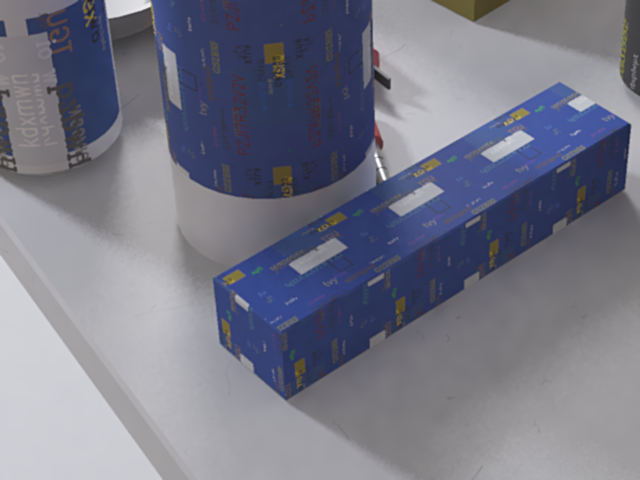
How far is the box at pixel (419, 238) from where the picture was taken?
Options: 0.353 metres | 0.668 metres | 2.390 metres | 1.263 metres

0.668 metres

What depth does the camera see the spot at pixel (405, 63) at?
Options: 1.538 metres | 0.235 metres | 0.822 metres | 0.440 metres

0.822 metres

Please estimate how far the box at pixel (419, 238) lies from the spot at pixel (570, 406).
Options: 0.088 metres | 0.135 metres | 0.038 metres | 0.057 metres

0.088 metres

How far is the spot at pixel (88, 138) from me, looking through this camera?
Options: 0.508 metres | 0.757 metres | 0.341 metres

0.757 metres

The spot at pixel (68, 73) to the spot at pixel (105, 76), how far?
Options: 0.025 metres | 0.014 metres | 0.008 metres | 0.005 metres

0.025 metres

Estimate, in the real 3D scene, the distance from the spot at pixel (88, 138) to the spot at pixel (405, 63).
Options: 0.318 metres | 0.164 metres

0.164 metres

Checking: how far is the spot at pixel (68, 73) from my camera right now?
Options: 1.766 metres | 2.746 metres | 1.136 metres | 0.730 metres

0.730 metres

